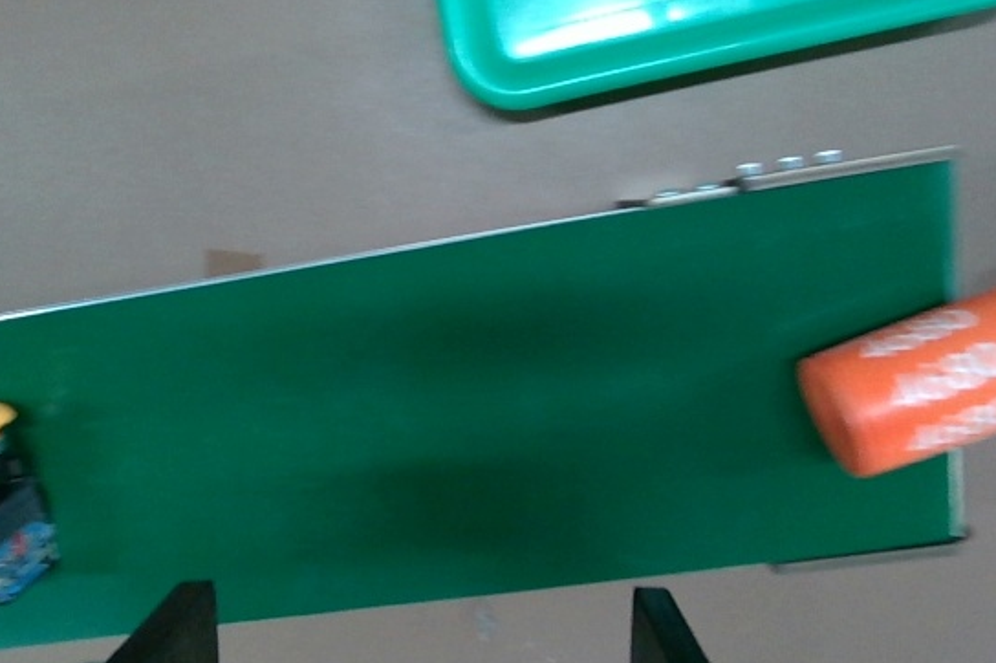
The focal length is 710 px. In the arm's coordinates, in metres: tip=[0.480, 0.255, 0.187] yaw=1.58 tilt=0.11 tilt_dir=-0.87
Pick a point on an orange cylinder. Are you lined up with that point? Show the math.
Orange cylinder: pixel (940, 372)
Spot straight below the gripper: (471, 441)
Gap right in the picture ≈ 0.166 m
Gap up in the picture ≈ 0.032 m
Picture right, in the arm's axes = (cos(yaw), sin(yaw)) = (cos(1.58), sin(1.58)) = (-0.009, 1.000)
Picture up, in the arm's axes = (-sin(yaw), cos(yaw)) = (-1.000, -0.009)
Move = gap right * picture right + gap up * picture up = 0.166 * (-0.009, 1.000) + 0.032 * (-1.000, -0.009) = (-0.033, 0.166) m
New position = tip + move = (0.480, 0.255) + (-0.033, 0.166) = (0.447, 0.421) m
Distance to move = sqrt((-0.033)^2 + 0.166^2) = 0.169 m
Lined up (within 0.02 m)? 0.169 >= 0.02, so no
